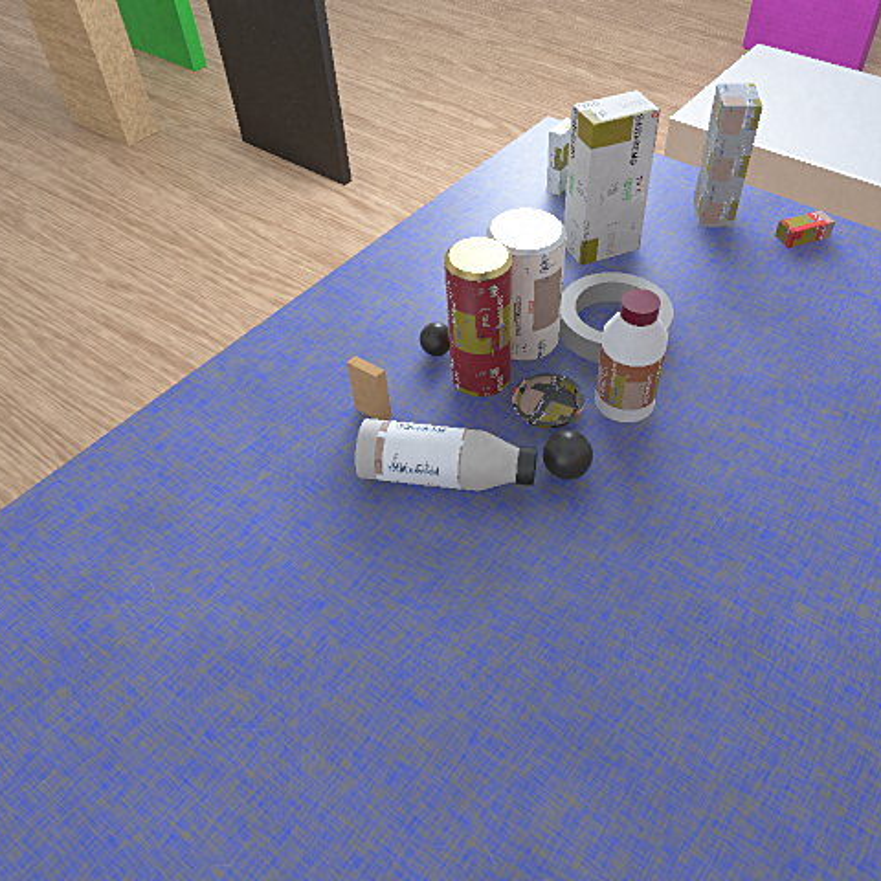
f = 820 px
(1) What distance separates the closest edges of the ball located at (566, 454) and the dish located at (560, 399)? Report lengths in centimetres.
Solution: 2.3 centimeters
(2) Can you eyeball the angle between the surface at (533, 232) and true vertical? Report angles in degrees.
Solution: 90°
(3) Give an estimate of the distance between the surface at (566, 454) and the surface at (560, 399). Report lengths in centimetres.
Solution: 9.6 centimeters
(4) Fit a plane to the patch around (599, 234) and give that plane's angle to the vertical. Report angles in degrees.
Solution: 0°
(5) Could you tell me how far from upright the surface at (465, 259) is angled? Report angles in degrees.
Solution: 89°
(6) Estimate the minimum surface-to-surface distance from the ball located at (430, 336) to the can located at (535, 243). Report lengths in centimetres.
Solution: 3.3 centimeters
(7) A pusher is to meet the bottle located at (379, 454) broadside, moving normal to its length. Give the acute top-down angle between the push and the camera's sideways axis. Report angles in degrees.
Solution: 76°
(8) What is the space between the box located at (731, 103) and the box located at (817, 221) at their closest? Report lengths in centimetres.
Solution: 4.5 centimeters
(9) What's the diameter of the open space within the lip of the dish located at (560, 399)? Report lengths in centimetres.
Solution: 5.4 centimeters
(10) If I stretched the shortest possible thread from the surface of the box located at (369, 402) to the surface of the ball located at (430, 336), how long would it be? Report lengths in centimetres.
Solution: 7.1 centimeters
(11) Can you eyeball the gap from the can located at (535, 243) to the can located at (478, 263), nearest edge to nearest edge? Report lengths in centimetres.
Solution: 0.5 centimeters
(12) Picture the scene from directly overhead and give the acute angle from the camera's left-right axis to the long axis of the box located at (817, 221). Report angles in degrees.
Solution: 19°
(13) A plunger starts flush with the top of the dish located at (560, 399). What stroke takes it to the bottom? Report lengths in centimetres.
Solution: 0.7 centimeters
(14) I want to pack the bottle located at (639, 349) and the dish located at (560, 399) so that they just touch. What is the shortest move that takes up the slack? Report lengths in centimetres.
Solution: 1.1 centimeters
